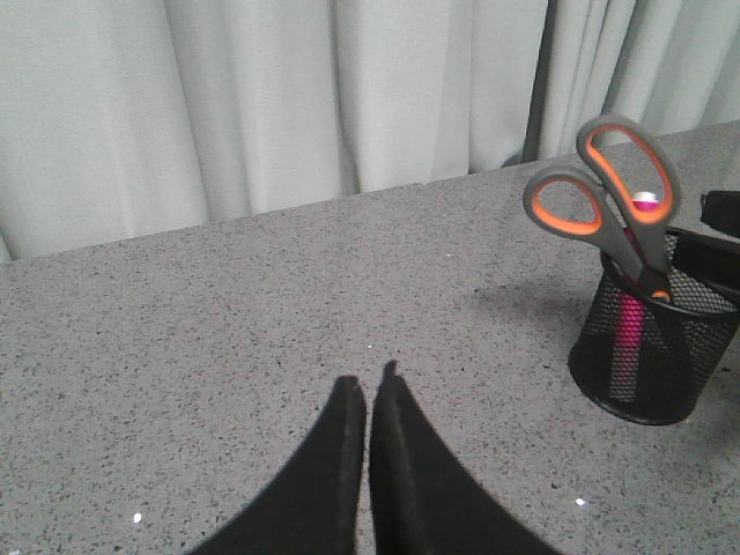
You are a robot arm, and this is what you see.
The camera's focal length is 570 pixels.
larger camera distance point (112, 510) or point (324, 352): point (324, 352)
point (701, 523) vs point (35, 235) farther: point (35, 235)
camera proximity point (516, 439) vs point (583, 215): point (516, 439)
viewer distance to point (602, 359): 0.36 m
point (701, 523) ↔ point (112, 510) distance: 0.31 m
